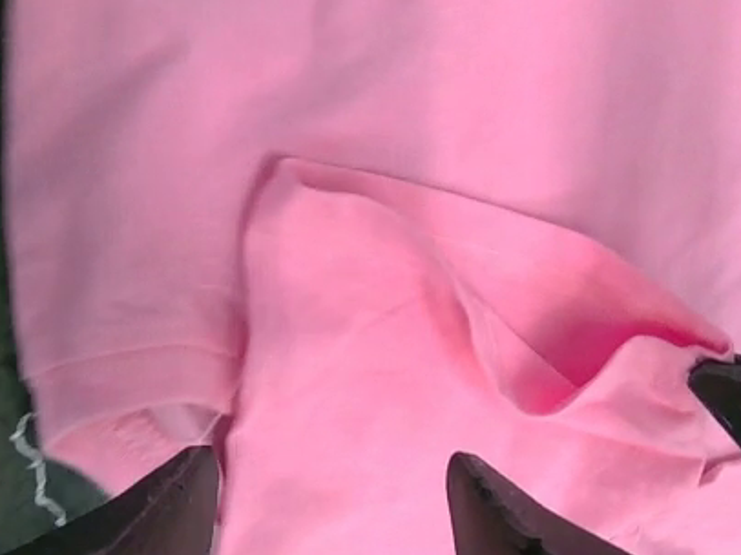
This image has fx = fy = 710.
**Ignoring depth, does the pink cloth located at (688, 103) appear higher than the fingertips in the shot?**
yes

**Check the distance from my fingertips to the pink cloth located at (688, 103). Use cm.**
19.8

